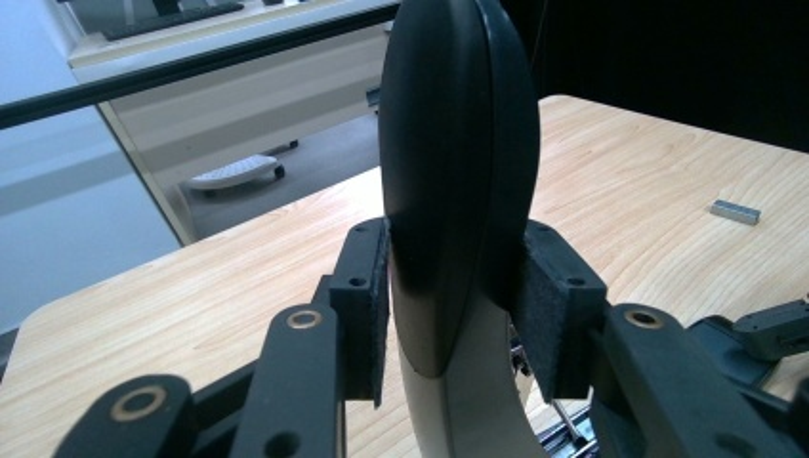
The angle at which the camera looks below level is 35 deg.
